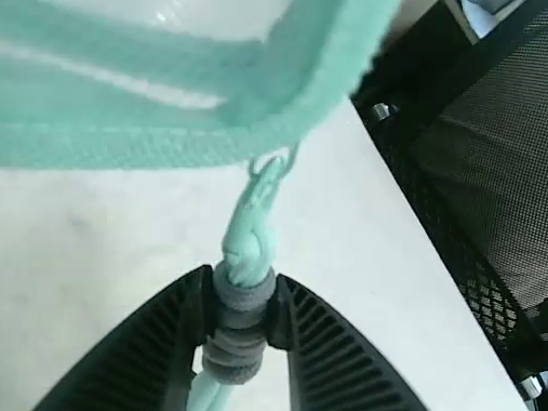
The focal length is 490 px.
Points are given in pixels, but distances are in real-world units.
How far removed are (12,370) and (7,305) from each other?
0.023 m

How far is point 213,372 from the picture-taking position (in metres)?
0.134

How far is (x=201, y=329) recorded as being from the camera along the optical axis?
0.381 feet

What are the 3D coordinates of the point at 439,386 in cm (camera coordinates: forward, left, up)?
(31.1, -10.7, -11.7)

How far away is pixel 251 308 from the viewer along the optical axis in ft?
0.414

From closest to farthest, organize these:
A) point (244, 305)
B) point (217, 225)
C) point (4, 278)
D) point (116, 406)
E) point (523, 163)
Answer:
point (116, 406)
point (244, 305)
point (4, 278)
point (217, 225)
point (523, 163)

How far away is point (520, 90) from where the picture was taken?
0.668 m

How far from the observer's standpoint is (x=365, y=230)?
34.1cm

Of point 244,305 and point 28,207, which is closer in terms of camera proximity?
point 244,305

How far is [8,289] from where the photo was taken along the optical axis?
0.173 meters

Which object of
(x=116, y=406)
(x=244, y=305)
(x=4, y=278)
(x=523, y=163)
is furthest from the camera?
(x=523, y=163)

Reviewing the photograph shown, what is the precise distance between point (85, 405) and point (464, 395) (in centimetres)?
30.4

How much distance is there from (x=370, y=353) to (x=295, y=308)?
0.023m

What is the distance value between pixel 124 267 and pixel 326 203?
0.515 feet

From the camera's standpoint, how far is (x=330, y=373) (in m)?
0.096

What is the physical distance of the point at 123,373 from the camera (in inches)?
3.64

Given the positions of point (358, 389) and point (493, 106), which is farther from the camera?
point (493, 106)

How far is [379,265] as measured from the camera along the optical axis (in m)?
0.332

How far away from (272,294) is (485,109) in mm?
664

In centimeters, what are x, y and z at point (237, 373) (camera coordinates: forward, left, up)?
(13.6, 1.0, -4.7)

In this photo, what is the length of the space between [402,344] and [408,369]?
1.6cm

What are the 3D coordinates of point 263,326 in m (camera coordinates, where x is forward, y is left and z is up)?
(0.131, 0.003, -0.033)

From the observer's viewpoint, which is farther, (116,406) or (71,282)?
(71,282)
